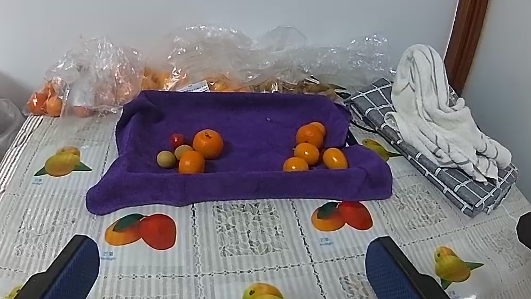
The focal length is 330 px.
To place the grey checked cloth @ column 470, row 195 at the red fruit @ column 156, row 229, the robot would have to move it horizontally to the left in the image.
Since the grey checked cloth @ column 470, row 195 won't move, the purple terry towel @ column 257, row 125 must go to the right in the image to meet it.
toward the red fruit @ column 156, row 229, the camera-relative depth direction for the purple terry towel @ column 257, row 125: closer
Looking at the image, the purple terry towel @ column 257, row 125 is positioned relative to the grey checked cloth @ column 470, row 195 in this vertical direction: up.
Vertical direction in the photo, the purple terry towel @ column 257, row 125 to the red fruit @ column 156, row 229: down.
